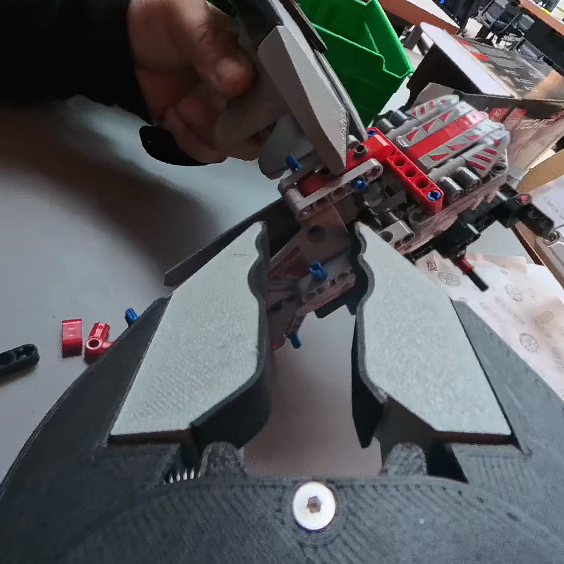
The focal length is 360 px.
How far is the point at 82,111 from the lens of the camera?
0.29 metres

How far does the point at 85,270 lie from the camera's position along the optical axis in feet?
0.69

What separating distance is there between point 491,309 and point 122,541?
0.31 m

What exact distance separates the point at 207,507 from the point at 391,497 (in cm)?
2.6

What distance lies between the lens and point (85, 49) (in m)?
0.22

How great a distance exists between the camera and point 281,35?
0.14 metres

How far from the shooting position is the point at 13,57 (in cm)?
23.2

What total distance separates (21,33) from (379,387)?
0.29 metres

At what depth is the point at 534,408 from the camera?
2.55 inches

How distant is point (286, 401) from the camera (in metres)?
0.21

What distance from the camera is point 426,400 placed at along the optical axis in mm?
68

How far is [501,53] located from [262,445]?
0.41m

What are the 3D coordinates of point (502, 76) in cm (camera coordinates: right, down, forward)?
(18.1, -16.7, 26.3)

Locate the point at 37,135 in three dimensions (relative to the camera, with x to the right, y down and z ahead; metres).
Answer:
(-0.164, -0.101, 0.254)

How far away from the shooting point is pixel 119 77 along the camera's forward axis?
23.1 cm

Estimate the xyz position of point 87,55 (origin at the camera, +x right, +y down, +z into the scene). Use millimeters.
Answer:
(-119, -143, 227)
